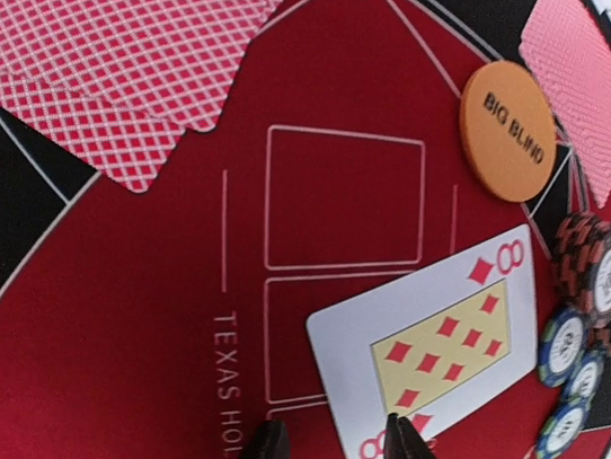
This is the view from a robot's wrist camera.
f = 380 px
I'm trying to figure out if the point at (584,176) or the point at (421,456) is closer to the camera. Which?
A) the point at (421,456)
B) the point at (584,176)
A
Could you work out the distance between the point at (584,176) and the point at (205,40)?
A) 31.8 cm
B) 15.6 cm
B
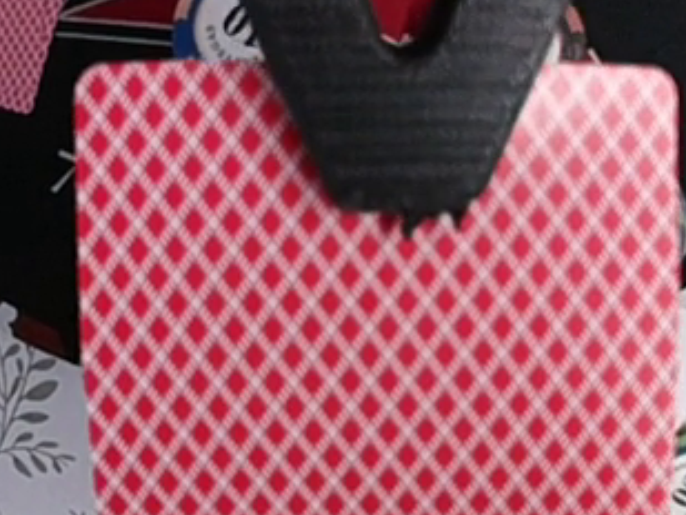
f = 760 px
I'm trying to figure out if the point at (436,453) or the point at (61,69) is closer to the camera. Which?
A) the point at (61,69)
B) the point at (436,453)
B
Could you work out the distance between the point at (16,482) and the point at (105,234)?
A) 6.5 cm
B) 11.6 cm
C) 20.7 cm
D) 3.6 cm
C
